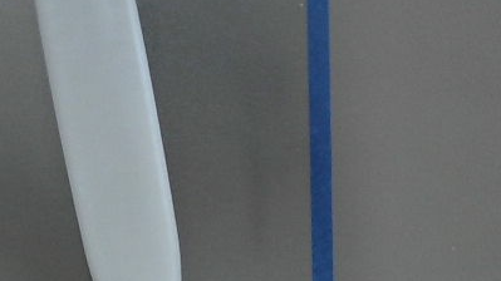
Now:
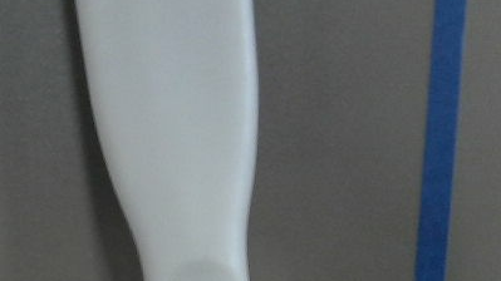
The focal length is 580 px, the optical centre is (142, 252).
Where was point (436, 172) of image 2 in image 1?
[322, 265]
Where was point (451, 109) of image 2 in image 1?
[328, 224]
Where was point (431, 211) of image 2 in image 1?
out of view
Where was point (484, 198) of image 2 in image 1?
out of view
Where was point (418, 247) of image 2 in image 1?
out of view
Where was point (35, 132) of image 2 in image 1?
[59, 256]
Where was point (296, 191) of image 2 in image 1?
out of view
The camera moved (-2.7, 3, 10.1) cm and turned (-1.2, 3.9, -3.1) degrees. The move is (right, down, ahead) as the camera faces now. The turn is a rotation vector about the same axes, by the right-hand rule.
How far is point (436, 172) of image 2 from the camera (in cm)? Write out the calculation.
Same point in image 1: (322, 265)
Lens distortion: small
With the camera's turn undone = (322, 265) rotated by (1.2, -3.9, 3.1) degrees = (279, 261)
Shift in x = 279 - 436 = -157 px
Pixels from centre = 279 - 142 = 137 px
Depth = (focal length · move right - pixels from centre · move ahead) / shift = (580 · (-2.7) - 137 · 10.1) / (-157) = (-1566 - 1383.7) / (-157) = -2949.7 / (-157) = 18.8 cm
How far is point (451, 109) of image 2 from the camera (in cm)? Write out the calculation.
Same point in image 1: (328, 224)
Lens distortion: small
With the camera's turn undone = (328, 224) rotated by (1.2, -3.9, 3.1) degrees = (287, 221)
Shift in x = 287 - 451 = -164 px
Pixels from centre = 287 - 142 = 145 px
Depth = (focal length · move right - pixels from centre · move ahead) / shift = (580 · (-2.7) - 145 · 10.1) / (-164) = (-1566 - 1464.5) / (-164) = -3030.5 / (-164) = 18.5 cm
